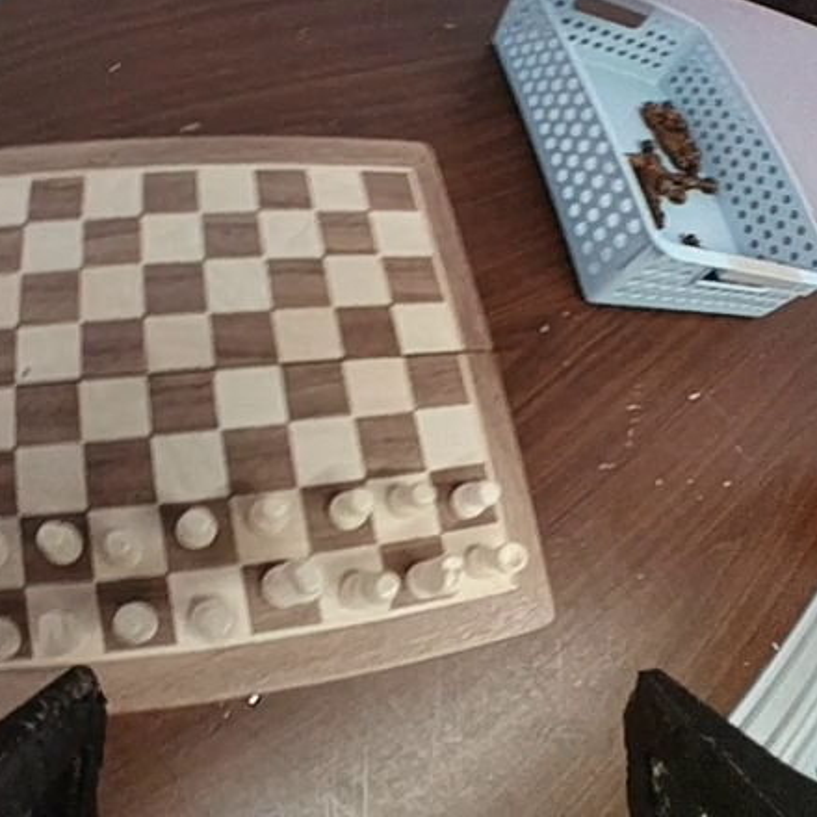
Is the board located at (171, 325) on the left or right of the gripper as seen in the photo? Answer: left
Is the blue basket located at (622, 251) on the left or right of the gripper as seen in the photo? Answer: right
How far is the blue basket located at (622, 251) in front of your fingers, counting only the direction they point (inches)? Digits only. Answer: 11.2
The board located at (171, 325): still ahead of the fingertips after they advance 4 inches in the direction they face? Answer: Yes.
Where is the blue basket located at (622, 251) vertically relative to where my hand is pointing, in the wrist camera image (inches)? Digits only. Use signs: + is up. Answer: 0.8
